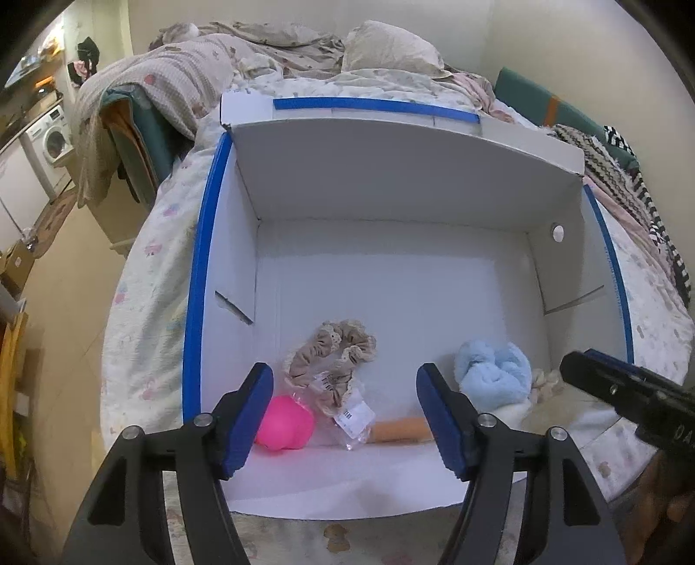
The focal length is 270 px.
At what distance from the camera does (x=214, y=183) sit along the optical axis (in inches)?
5.35

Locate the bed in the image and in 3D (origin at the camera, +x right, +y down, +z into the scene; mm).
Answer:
(143, 330), at (-212, 37, 224)

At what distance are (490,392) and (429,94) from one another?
37.59 inches

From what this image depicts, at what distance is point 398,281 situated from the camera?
0.825ft

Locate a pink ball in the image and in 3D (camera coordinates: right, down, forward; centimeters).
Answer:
(285,428), at (-4.3, 9.7, 17.5)

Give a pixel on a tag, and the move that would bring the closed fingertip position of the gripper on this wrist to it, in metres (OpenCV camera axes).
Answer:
(352, 413), offset (0.006, 0.058, 0.067)

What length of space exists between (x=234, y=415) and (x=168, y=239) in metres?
0.294

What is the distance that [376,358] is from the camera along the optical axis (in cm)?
22.8

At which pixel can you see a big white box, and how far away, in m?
(391, 283), 0.251 m

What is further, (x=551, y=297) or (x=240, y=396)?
(x=551, y=297)

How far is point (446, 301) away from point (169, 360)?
0.919 feet

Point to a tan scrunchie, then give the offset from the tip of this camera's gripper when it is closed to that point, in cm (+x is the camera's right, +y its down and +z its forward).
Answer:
(331, 347), offset (-1.0, 0.4, 6.8)

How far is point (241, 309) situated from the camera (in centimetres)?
19.2

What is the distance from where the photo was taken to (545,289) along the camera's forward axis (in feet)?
0.841

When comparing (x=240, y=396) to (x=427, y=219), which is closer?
(x=240, y=396)

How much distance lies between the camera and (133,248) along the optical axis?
0.269m

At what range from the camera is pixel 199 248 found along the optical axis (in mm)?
123

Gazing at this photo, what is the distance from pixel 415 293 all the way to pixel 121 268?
3.793 ft

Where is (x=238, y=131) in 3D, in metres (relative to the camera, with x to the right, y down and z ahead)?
(-0.073, -0.113, 0.148)

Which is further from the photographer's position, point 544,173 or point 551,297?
point 551,297

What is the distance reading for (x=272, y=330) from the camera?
0.230m

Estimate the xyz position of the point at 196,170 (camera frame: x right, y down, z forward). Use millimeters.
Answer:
(-238, -202, 348)
